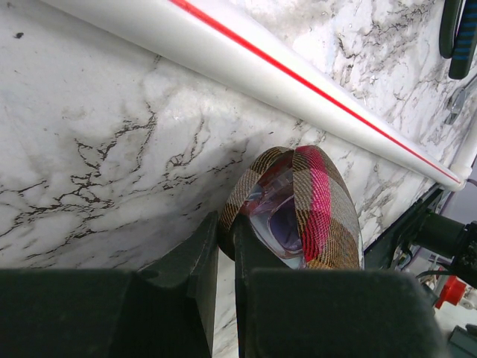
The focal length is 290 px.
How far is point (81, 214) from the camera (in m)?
0.11
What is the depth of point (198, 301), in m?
0.06
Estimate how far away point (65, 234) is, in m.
0.11
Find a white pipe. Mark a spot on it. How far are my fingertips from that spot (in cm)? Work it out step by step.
Where the fingertips would meet: at (227, 219), depth: about 14.9 cm
White pipe: at (207, 36), depth: about 8.7 cm
Ahead = object depth - fingertip depth = 8.7 - 14.9 = -6.2 cm
Right of the fingertips: about -0.3 cm
Down from the fingertips: about -6.2 cm
Distance = sqrt(ahead^2 + right^2 + down^2) = sqrt((-6.2)^2 + (-0.3)^2 + (-6.2)^2) = 8.8 cm
